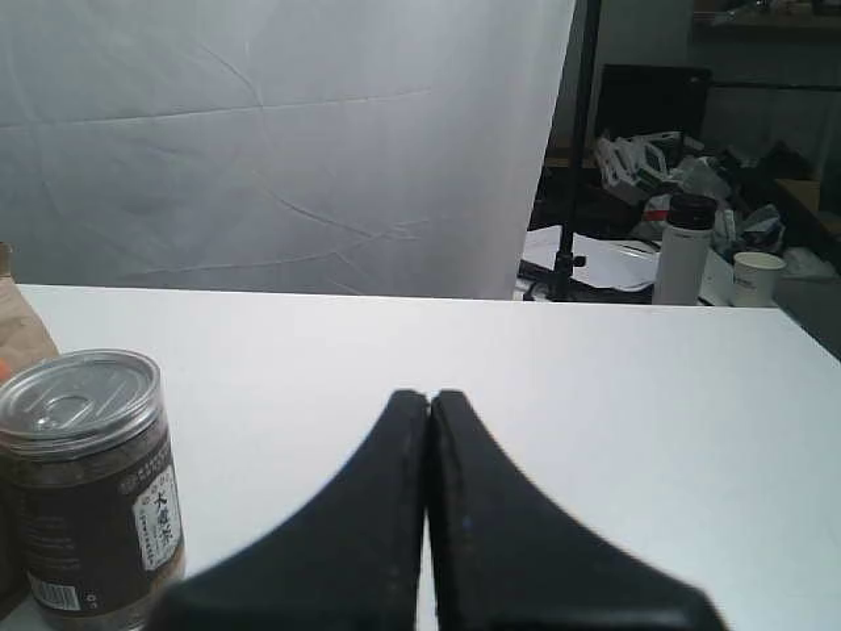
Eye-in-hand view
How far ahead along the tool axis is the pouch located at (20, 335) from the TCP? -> Approximately 21.6 cm.
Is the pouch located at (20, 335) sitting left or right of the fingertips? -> Left.
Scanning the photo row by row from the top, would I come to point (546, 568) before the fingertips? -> No.
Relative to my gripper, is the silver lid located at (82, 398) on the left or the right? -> Left.
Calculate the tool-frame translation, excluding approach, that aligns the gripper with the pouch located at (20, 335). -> 20.9 cm to the left, then 6.9 cm down.
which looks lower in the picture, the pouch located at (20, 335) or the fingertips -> The fingertips.
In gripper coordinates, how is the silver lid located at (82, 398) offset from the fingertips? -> 15.3 cm to the left, then 7.6 cm down, then 16.2 cm forward.
